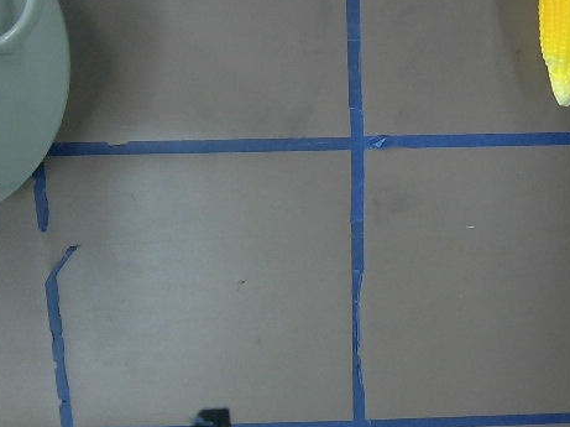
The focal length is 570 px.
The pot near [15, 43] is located 11.8 in from the end effector's fingertips.
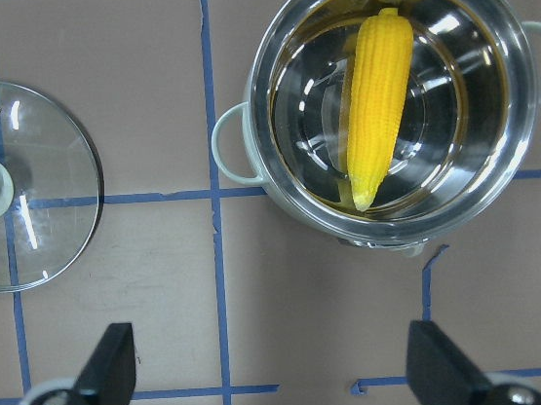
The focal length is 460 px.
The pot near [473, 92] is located 14.5 in from the end effector's fingertips.
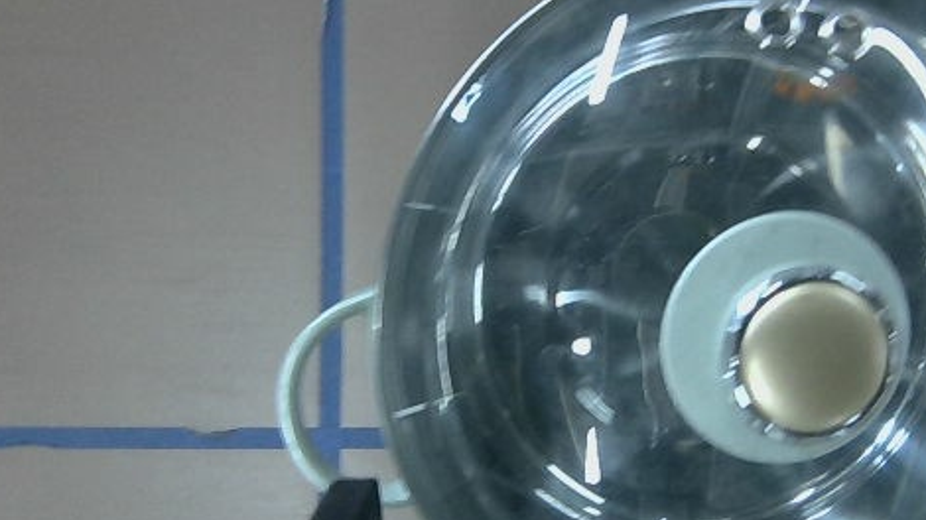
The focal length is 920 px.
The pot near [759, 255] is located 3.8 in from the end effector's fingertips.
